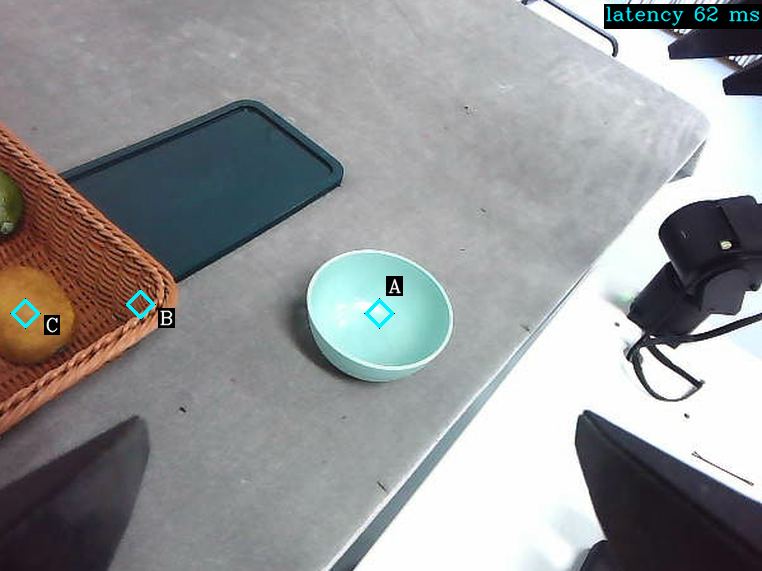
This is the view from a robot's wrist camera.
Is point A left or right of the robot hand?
Right

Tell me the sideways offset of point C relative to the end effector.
23 centimetres to the left

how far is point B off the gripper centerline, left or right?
17 centimetres to the left

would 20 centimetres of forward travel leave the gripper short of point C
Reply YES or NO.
YES

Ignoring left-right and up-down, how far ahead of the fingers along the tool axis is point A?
37 centimetres

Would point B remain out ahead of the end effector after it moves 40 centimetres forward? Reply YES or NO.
NO

